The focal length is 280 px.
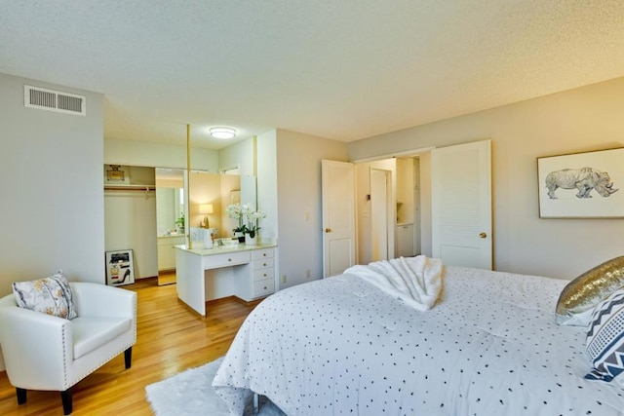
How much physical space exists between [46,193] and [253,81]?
2.09 m

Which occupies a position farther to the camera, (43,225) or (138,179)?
(138,179)

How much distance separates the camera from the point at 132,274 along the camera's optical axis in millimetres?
4961

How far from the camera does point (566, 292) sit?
54.4 inches

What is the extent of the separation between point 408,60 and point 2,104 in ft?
11.0

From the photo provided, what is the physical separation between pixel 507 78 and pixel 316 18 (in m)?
1.95

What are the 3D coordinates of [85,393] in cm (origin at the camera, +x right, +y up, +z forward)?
(-163, -133, 203)

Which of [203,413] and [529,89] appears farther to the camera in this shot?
[529,89]

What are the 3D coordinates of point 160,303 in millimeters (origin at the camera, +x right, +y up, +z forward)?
(-2122, -1337, 3961)

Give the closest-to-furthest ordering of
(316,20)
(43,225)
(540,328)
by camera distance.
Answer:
1. (540,328)
2. (316,20)
3. (43,225)

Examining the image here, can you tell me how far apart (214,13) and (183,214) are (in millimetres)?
3845

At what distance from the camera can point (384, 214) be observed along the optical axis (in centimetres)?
581

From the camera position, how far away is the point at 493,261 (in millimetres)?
3359

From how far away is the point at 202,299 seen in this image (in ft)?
11.3

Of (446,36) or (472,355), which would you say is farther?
(446,36)

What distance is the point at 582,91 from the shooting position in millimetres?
2779

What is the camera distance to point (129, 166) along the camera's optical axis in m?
4.92

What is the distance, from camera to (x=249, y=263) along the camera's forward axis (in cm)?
391

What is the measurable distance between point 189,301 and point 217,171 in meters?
2.60

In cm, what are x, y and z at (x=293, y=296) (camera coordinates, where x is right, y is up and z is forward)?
(-11, -55, 175)

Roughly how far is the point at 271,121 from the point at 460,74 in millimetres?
2248

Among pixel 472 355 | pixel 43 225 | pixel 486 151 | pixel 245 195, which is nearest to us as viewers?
pixel 472 355

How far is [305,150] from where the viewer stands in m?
4.48
